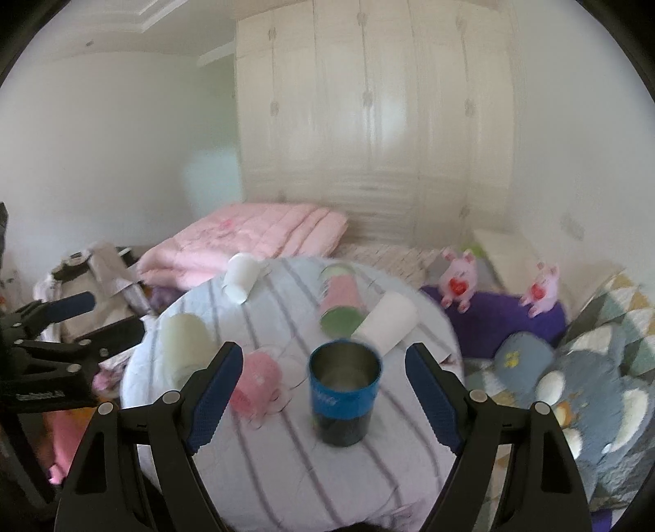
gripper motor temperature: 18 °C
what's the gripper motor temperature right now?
18 °C
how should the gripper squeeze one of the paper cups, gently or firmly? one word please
gently
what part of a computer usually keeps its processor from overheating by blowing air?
the cooling fan
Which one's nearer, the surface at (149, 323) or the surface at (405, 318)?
the surface at (405, 318)
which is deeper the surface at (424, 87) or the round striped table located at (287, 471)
the surface at (424, 87)
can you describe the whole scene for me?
a gripper is reaching over a round table with a striped cover, which has several cups and a small pink item on it. behind it there's a folded pink quilt and a tall white wardrobe. plush toys and cushions sit off to the right.
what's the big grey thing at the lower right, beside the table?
a plush elephant toy
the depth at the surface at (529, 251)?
118.7cm
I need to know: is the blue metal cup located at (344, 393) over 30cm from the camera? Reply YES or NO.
NO
